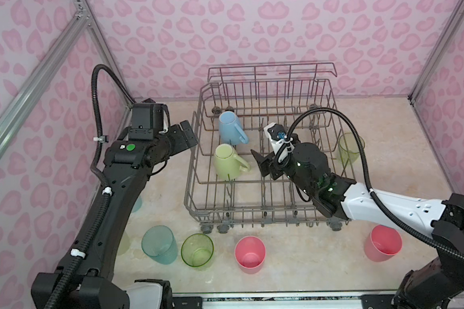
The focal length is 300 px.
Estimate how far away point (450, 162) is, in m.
1.07
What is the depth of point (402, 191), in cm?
96.8
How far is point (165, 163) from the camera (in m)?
0.69
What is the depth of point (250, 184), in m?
0.98
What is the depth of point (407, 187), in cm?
97.8
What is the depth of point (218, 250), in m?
0.85
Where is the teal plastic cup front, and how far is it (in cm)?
(159, 243), 75.7 cm
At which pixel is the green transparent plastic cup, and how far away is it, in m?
(197, 249), 0.846 m
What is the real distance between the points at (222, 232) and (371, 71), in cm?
81.5
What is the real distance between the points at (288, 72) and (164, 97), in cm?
55.5
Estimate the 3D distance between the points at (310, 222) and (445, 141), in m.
0.62
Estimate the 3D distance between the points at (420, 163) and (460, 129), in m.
0.17
